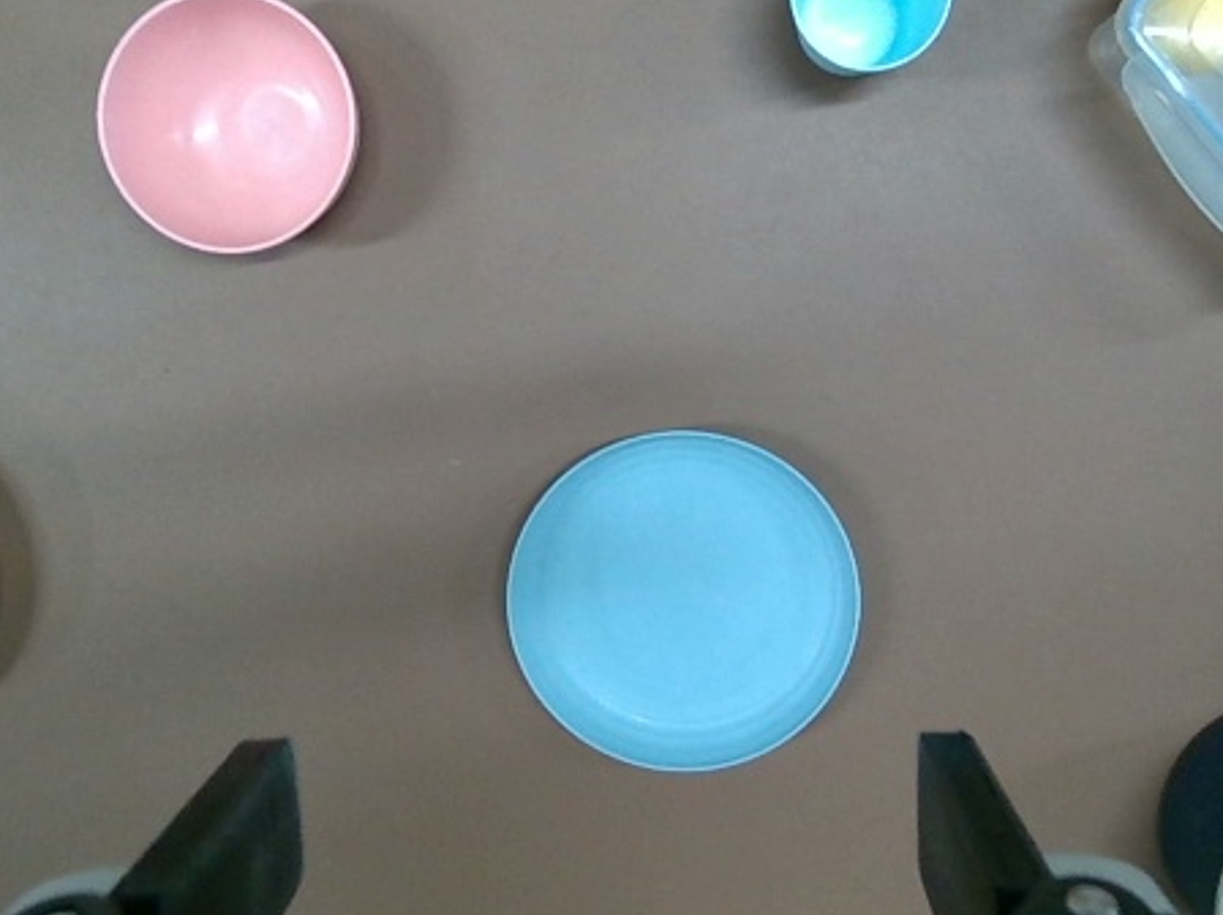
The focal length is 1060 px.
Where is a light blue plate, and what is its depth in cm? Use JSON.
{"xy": [685, 605], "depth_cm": 61.5}
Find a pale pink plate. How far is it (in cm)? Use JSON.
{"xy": [230, 129], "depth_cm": 58.7}
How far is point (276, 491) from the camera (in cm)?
62.1
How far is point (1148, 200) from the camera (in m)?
0.586
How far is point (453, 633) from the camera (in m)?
0.626
